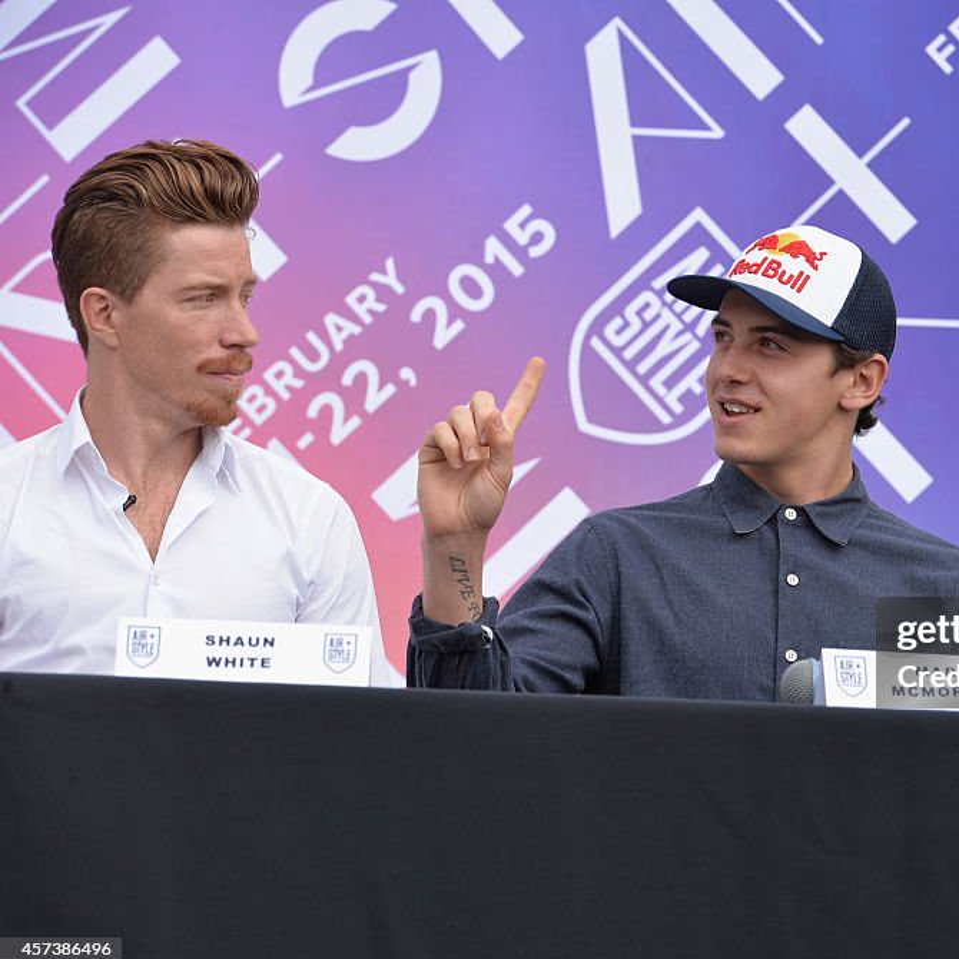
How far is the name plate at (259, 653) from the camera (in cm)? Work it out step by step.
Endpoints: (117, 647), (372, 657)
True span ≈ 23.1 cm
Span in the image = √((372 - 117)² + (657 - 647)²) = 255 px
Focal length ≈ 6690 px
Depth = focal length × true span / span in the image = 6690 × 23.1 / 255 = 606.0 cm
